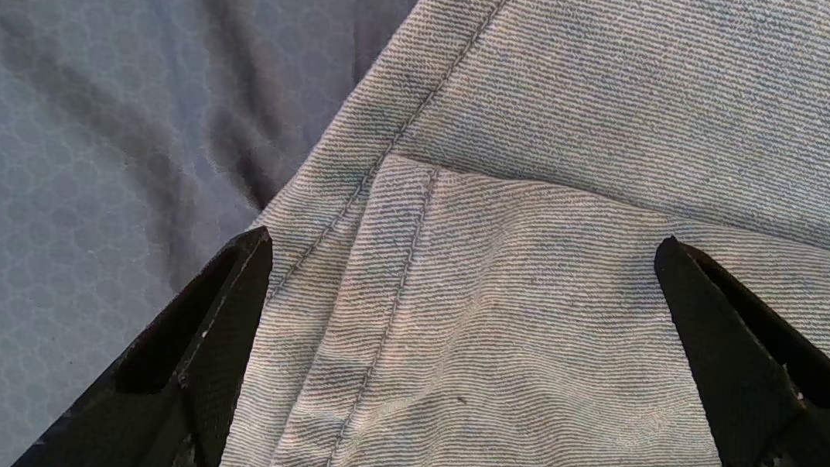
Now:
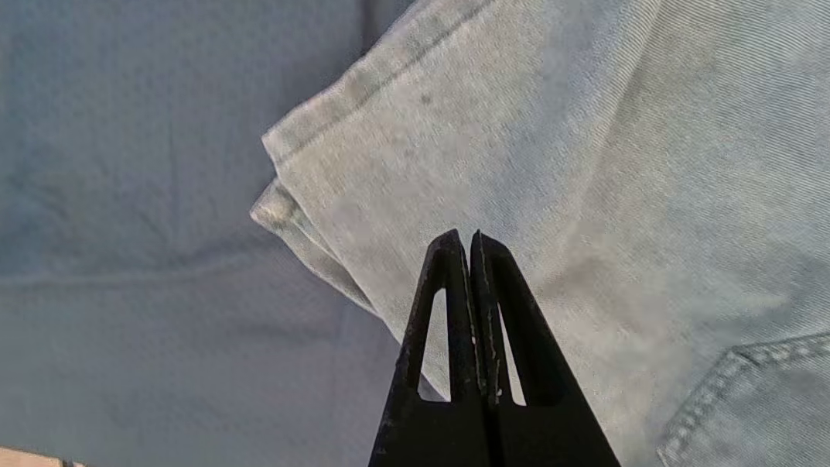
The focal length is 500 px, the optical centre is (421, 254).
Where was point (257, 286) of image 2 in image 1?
out of view
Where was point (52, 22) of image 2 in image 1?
out of view
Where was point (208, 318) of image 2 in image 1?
out of view
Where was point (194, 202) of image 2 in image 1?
out of view
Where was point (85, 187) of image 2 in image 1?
out of view
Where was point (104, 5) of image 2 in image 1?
out of view
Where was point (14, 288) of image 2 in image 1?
out of view
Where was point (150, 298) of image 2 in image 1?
out of view
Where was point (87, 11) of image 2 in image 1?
out of view
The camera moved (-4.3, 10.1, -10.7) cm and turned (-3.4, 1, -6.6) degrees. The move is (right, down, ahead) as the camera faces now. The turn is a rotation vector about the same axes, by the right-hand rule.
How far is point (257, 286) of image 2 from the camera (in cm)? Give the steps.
Same point in image 1: out of view, so can't triangulate
Estimated depth ~ 28.6 cm
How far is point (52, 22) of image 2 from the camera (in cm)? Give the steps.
Same point in image 1: out of view, so can't triangulate
Estimated depth ~ 24.9 cm
